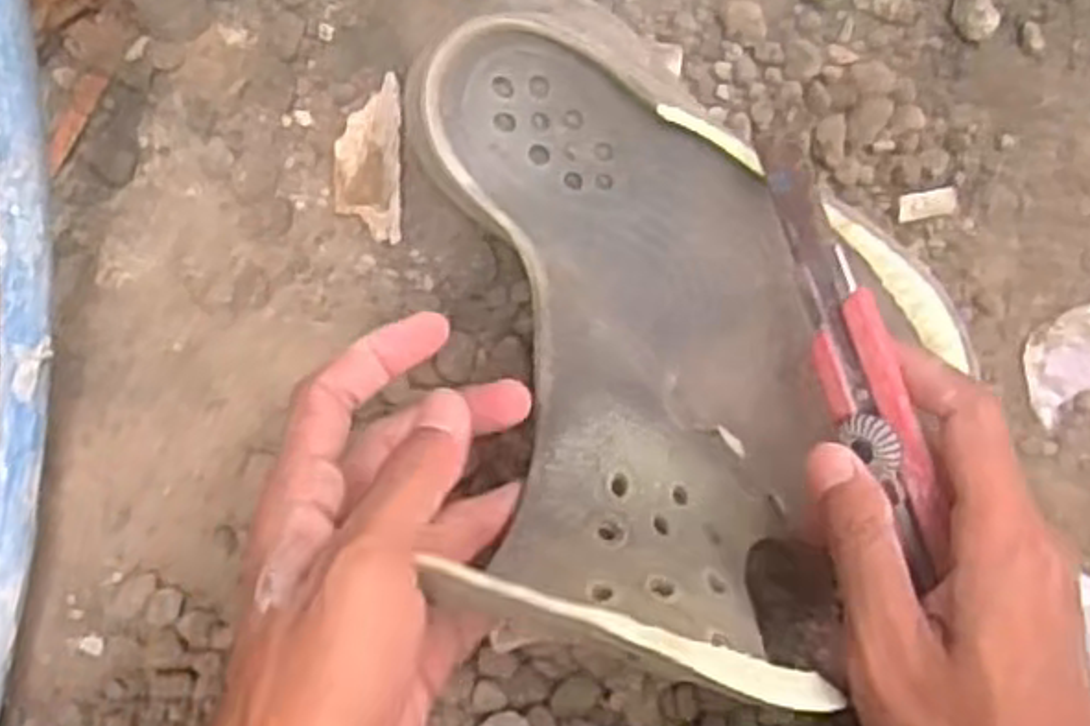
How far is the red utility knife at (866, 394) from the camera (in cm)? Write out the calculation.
Opposite edges: (776, 140), (935, 586)
Physical span across the line of sight: about 15.7 cm
Apparent span = sqrt((935 - 776)^2 + (586 - 140)^2) = 473 px
Focal length: about 1190 px
Distance = focal length * physical span / apparent span = 1190 * 15.7 / 473 = 39.5 cm
